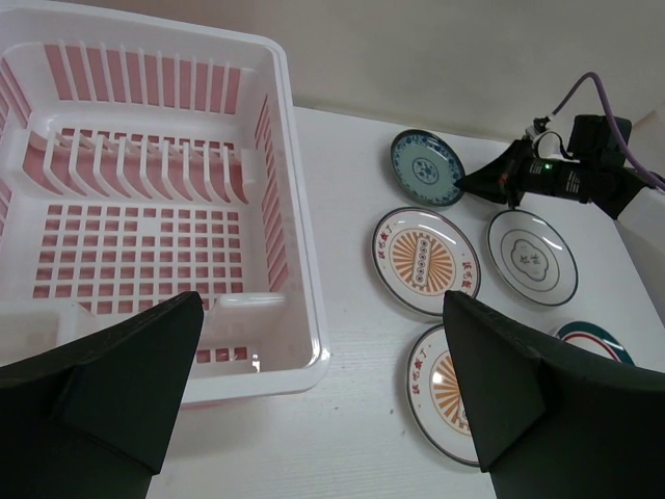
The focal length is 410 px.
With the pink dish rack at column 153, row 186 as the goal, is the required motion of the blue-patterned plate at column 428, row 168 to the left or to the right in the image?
left
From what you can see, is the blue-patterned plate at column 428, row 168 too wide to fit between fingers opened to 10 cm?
Yes
